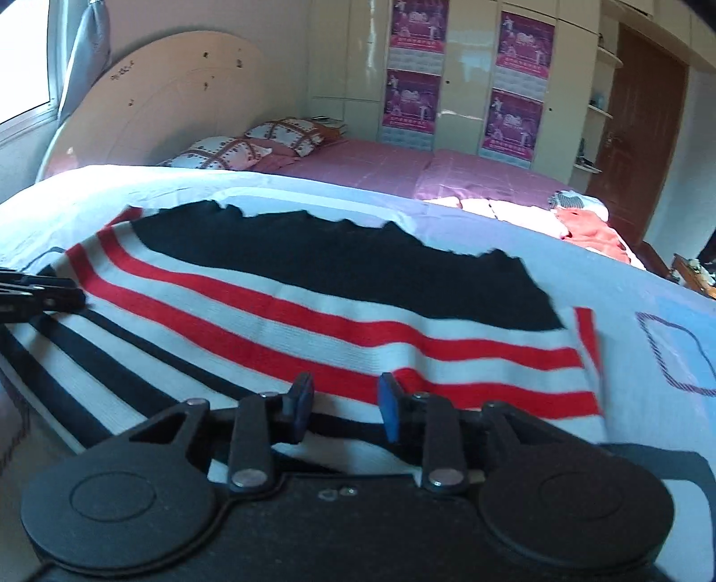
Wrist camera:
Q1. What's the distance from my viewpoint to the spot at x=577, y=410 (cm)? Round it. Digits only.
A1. 15

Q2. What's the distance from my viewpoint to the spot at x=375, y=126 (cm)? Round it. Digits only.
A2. 227

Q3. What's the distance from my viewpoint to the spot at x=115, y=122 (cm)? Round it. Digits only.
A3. 86

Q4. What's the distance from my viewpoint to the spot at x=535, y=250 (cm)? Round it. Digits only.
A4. 33

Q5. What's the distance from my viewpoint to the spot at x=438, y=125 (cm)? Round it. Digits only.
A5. 213

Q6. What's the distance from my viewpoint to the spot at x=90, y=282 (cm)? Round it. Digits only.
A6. 22

